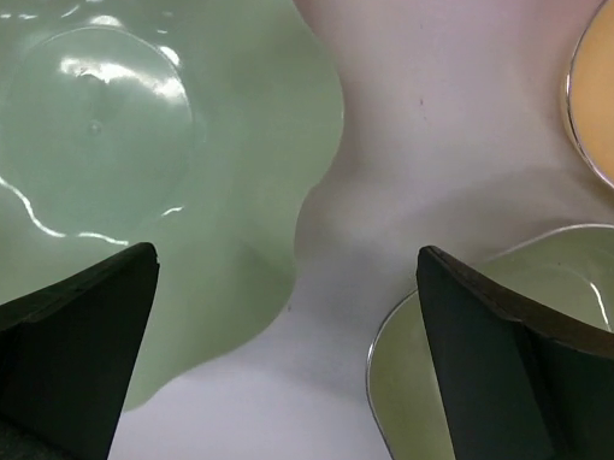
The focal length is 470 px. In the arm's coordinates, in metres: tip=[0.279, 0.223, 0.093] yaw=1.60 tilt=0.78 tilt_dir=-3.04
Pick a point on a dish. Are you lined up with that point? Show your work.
Dish: pixel (122, 83)
Where the gripper would land if it went straight down: (292, 242)
Gap right in the picture: about -0.086 m
Gap up in the picture: about 0.066 m
Picture right, in the arm's axes = (cos(yaw), sin(yaw)) = (cos(1.60), sin(1.60)) = (-0.029, 1.000)
Picture up, in the arm's axes = (-sin(yaw), cos(yaw)) = (-1.000, -0.029)
Move = gap right * picture right + gap up * picture up = -0.086 * (-0.029, 1.000) + 0.066 * (-1.000, -0.029) = (-0.064, -0.088) m
Target = tip + move = (0.279, 0.223) + (-0.064, -0.088) = (0.215, 0.135) m
Distance to move = sqrt((-0.064)^2 + (-0.088)^2) = 0.109 m
Lined up (within 0.02 m)? 0.109 >= 0.02, so no
